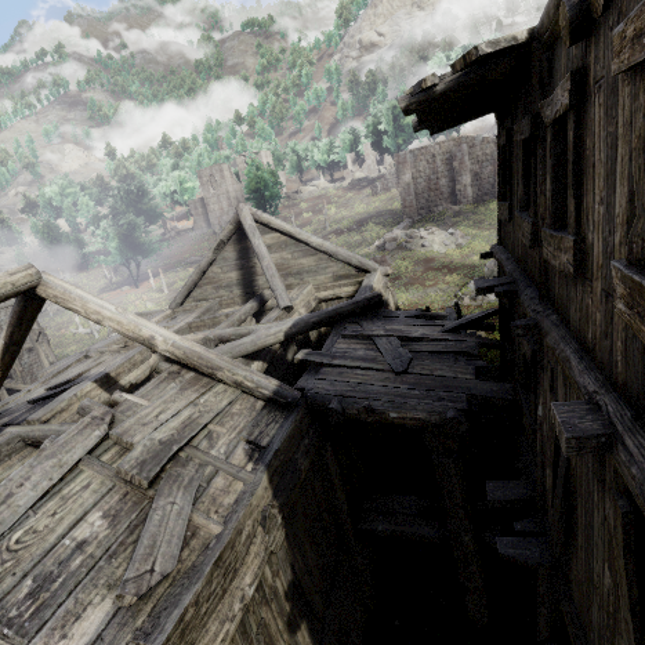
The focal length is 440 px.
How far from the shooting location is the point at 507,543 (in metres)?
5.46

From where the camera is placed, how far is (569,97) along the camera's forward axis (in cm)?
331

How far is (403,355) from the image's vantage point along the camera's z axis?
8.63 m

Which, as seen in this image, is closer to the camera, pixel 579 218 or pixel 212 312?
pixel 579 218

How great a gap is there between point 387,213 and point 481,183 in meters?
12.1

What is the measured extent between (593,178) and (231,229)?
14253 mm

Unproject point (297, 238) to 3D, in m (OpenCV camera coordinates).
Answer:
(-0.93, -2.91, 15.80)

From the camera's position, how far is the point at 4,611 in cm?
348

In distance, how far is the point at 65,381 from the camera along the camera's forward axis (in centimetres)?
1159

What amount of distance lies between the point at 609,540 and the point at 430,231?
107ft

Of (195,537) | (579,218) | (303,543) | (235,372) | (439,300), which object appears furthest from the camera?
(439,300)

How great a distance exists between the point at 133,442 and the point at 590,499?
4922 millimetres

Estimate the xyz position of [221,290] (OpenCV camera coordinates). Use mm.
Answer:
(-4051, -1217, 17475)

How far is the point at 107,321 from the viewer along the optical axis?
7434 millimetres

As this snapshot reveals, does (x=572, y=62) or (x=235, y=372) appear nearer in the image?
(x=572, y=62)

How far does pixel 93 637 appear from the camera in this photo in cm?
354

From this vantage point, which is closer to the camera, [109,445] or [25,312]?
[109,445]

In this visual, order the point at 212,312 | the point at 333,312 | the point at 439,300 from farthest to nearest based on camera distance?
the point at 439,300, the point at 212,312, the point at 333,312

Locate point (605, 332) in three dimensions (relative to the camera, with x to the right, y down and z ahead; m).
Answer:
(1.88, 0.08, 3.09)

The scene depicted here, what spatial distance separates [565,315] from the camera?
14.0 feet

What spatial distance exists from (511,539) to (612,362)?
357cm

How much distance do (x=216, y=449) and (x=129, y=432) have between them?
46.2 inches

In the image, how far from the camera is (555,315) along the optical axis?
4663 mm
